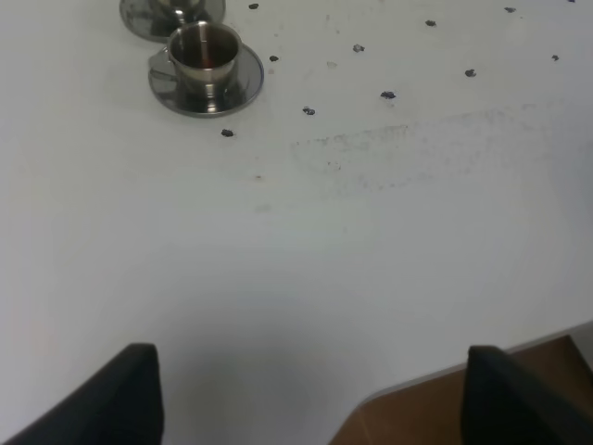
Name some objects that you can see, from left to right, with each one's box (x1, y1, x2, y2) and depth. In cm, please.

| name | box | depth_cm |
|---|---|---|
| metal saucer | [148, 45, 264, 118] | 46.1 |
| metal cup | [167, 22, 243, 99] | 46.4 |

